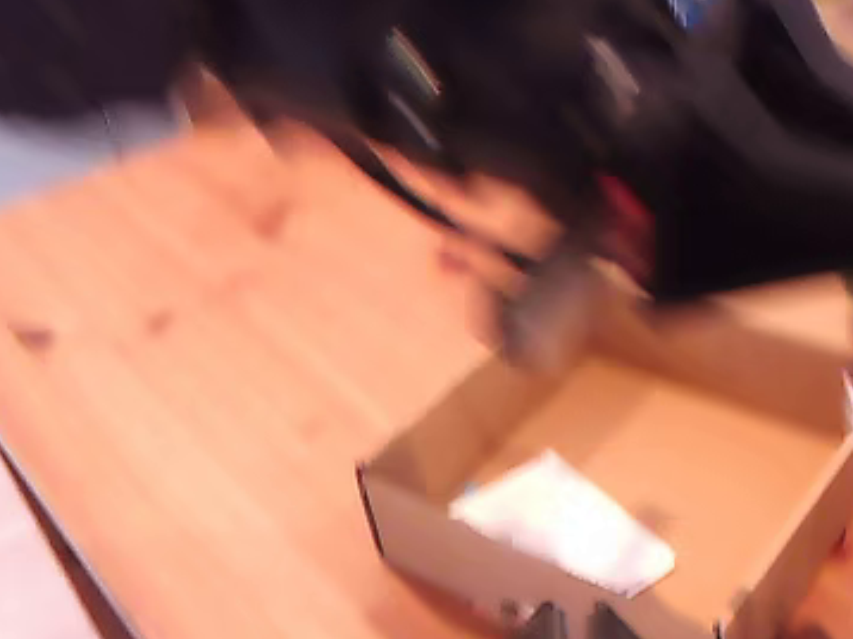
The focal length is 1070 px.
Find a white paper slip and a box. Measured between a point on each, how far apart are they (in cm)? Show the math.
White paper slip: at (544, 506), depth ~ 57.4 cm
Box: at (701, 416), depth ~ 62.3 cm
Offset in the image plane ~ 10.3 cm
Depth offset = 62.3 - 57.4 = 4.9 cm
Total distance = sqrt(offset in the image plane**2 + depth offset**2) = sqrt(10.3**2 + 4.9**2) = 11.4 cm
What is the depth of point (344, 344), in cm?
71.0
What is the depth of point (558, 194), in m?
0.259
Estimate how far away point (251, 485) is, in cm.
61.3
